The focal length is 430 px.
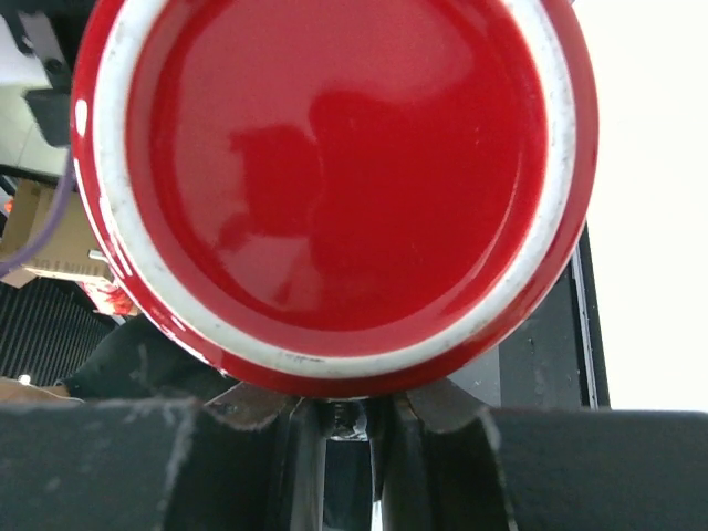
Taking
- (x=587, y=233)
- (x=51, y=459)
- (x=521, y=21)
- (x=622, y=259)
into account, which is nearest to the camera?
(x=51, y=459)

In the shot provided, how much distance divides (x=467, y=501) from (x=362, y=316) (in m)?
0.053

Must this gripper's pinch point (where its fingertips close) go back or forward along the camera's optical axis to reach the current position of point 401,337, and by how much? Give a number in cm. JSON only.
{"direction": "back", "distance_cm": 7.0}

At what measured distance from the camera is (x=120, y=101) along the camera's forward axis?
7.1 cm

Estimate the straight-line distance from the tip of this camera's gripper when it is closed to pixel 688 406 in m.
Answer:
0.321

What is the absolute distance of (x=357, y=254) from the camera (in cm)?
8.1

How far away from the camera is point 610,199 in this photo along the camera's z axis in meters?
0.431

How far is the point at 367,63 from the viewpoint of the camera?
0.261ft

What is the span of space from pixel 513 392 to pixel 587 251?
189 mm

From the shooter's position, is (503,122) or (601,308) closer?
(503,122)

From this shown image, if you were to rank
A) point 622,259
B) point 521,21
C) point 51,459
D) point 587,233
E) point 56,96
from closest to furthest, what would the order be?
point 51,459, point 521,21, point 56,96, point 622,259, point 587,233

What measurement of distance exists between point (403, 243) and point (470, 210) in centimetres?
1.4

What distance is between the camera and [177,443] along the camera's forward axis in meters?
0.031

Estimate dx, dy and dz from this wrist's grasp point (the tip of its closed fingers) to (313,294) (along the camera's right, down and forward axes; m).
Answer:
(-0.006, -0.013, -0.068)

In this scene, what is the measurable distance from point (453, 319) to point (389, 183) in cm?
2.8

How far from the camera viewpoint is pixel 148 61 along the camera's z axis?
72 mm

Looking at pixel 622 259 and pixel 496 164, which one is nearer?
pixel 496 164

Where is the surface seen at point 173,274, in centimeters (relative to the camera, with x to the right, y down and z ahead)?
(-3.2, 0.1, 7.5)

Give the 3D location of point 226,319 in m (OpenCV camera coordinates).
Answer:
(-0.023, 0.008, 0.076)

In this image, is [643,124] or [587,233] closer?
[643,124]

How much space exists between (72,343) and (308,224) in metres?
4.094

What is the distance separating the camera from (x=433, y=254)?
0.266 ft

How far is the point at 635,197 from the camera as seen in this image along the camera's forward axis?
0.402m

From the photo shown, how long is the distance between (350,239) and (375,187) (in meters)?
0.011

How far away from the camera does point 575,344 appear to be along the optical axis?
44.7 cm

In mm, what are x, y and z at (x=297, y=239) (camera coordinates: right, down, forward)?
(-11, -6, 82)

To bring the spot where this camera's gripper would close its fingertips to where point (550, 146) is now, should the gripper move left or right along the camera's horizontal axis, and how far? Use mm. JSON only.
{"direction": "right", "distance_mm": 36}
